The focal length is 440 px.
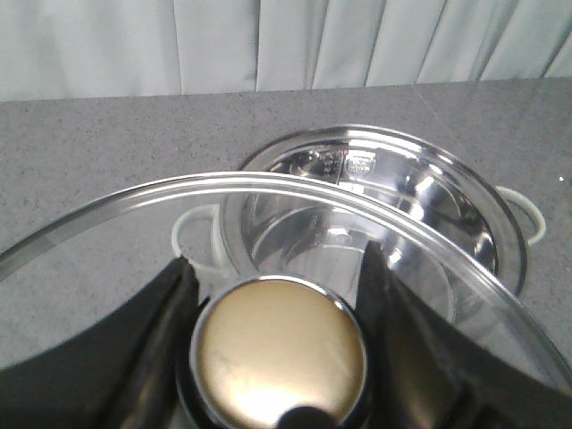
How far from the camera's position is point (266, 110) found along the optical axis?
66.9cm

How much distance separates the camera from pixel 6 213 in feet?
1.58

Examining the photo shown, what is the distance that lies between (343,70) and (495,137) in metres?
0.26

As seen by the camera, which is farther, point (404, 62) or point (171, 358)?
point (404, 62)

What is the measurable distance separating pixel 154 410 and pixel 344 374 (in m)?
0.04

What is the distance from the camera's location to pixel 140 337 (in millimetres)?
79

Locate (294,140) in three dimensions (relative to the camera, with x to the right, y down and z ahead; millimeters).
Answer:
(7, -50, 403)

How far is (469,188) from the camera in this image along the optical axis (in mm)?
379

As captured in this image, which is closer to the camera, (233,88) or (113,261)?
(113,261)

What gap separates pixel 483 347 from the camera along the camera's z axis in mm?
81

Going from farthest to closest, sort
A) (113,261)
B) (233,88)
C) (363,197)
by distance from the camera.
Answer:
(233,88) > (113,261) > (363,197)

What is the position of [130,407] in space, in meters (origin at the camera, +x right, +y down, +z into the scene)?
(-0.026, 0.035, 0.073)

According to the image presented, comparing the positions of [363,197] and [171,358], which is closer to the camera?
[171,358]

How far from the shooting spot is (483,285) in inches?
7.24

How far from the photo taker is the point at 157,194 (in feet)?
0.63

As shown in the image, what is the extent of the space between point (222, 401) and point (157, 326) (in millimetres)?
19

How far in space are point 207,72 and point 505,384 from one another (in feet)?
2.13

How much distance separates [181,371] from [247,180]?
12.3 cm

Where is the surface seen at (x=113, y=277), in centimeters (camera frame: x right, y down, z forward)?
(-17.2, 8.2, 43.8)

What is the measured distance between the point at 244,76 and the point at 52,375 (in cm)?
64.9

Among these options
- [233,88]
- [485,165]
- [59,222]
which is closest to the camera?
[59,222]

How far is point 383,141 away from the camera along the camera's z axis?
0.42m

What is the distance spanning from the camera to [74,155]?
55.8 cm
